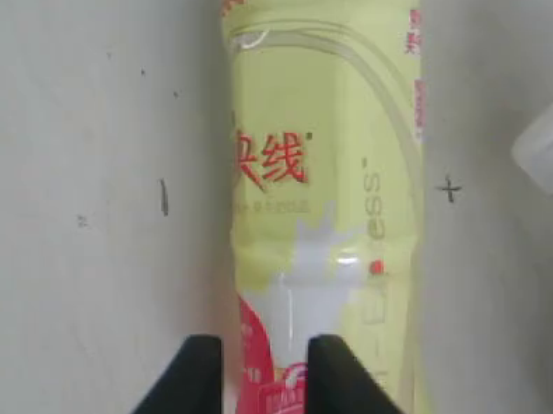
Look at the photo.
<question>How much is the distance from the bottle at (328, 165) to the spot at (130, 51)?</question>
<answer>10.8 cm</answer>
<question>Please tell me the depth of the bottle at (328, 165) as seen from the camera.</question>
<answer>20.1 cm</answer>
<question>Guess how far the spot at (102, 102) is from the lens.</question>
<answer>26.6 cm</answer>
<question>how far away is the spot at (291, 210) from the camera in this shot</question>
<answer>20.2 cm</answer>
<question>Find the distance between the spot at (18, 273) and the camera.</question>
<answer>26.7 cm</answer>
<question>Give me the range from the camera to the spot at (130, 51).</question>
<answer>26.6 cm</answer>
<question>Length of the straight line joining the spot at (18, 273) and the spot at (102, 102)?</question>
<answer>7.4 cm</answer>
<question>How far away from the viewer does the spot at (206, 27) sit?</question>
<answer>26.6 cm</answer>
